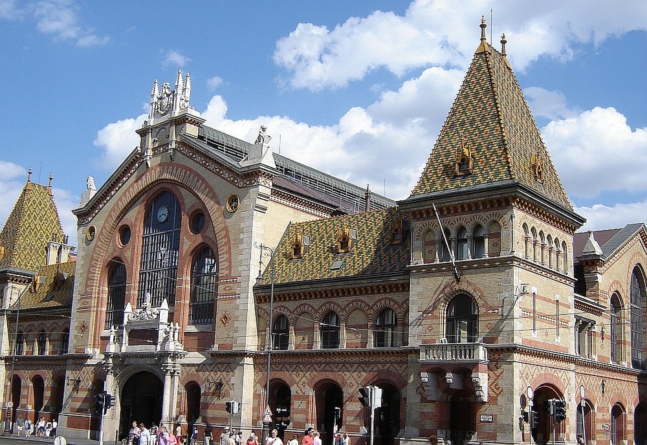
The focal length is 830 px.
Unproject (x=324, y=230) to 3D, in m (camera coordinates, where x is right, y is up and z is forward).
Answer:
(0.06, -0.47, 48.41)

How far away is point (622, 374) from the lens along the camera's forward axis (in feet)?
155

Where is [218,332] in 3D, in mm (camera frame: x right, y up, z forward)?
(-6098, -6398, 48406)

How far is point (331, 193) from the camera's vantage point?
63.8 m

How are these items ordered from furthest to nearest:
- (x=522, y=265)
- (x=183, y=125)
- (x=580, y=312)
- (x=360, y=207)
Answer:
1. (x=360, y=207)
2. (x=183, y=125)
3. (x=580, y=312)
4. (x=522, y=265)

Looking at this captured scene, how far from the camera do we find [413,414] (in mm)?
38281

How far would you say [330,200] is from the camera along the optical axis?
193 ft

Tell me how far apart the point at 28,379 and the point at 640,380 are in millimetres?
43843

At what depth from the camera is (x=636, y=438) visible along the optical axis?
49.2m

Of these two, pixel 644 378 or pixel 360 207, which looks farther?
pixel 360 207

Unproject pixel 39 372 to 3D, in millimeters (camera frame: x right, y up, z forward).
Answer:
(-21278, -11234, 62594)

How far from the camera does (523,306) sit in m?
36.5

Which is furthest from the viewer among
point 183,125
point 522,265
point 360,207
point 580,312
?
point 360,207

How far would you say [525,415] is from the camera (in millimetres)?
35281

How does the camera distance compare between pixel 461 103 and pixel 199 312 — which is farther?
pixel 199 312

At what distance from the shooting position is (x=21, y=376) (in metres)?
64.6

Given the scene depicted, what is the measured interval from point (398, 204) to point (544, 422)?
40.8ft

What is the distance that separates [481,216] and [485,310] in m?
4.28

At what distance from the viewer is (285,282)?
4653 cm

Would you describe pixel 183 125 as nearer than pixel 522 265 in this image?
No

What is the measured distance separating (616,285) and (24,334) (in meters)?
44.3

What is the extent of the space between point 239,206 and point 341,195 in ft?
56.1

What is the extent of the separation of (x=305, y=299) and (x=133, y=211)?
1678 cm
